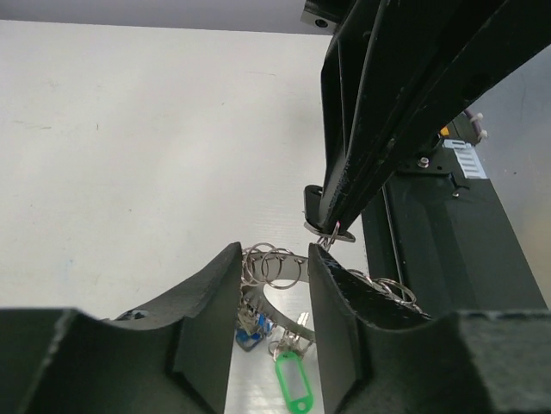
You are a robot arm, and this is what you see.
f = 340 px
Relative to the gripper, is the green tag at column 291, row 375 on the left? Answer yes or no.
no

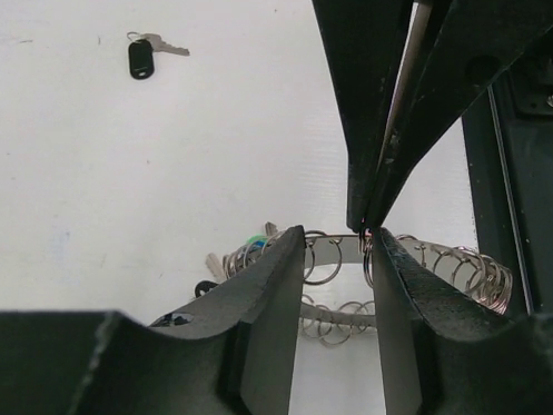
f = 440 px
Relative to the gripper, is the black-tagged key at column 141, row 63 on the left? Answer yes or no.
yes

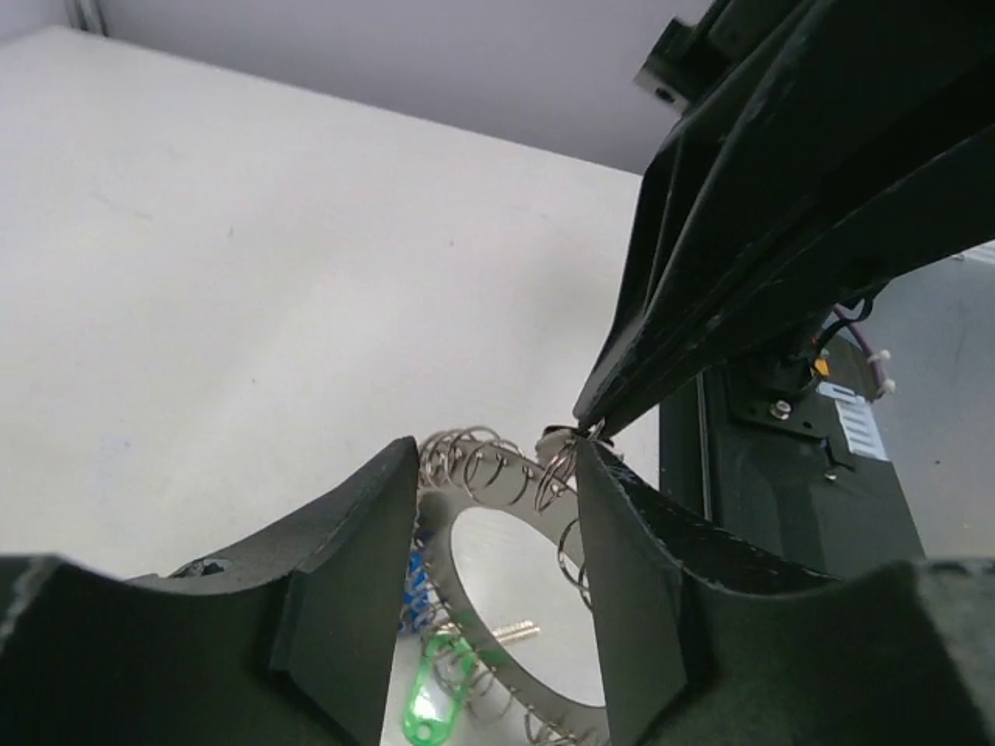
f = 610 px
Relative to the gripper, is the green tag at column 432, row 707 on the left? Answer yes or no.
yes

